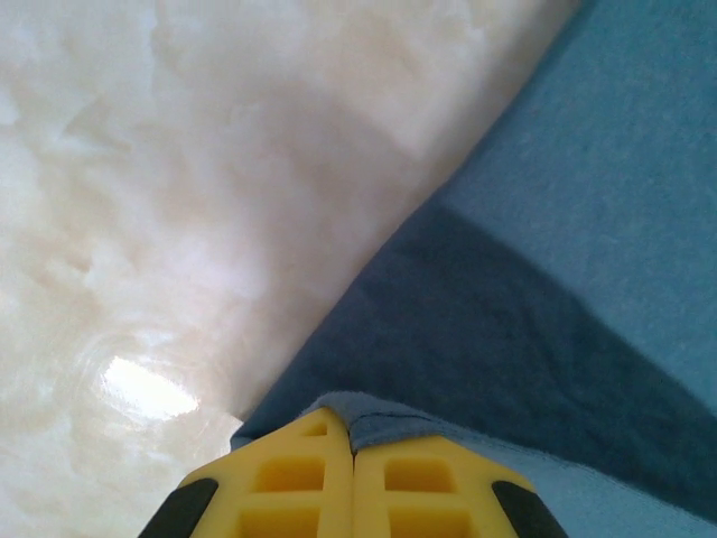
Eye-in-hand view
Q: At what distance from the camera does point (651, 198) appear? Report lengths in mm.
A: 172mm, roughly.
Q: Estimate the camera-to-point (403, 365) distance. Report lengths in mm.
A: It's 167mm away.
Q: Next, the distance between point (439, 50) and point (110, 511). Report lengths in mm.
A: Best guess: 200mm.
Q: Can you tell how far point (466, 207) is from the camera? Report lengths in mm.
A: Close to 159mm.
